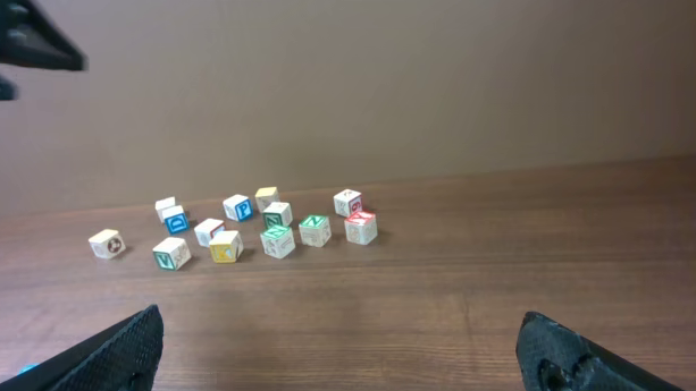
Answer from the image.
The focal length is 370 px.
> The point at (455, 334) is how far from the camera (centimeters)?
32.1 centimeters
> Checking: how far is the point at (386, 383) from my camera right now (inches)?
11.3 inches
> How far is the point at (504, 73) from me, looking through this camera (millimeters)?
550 millimeters
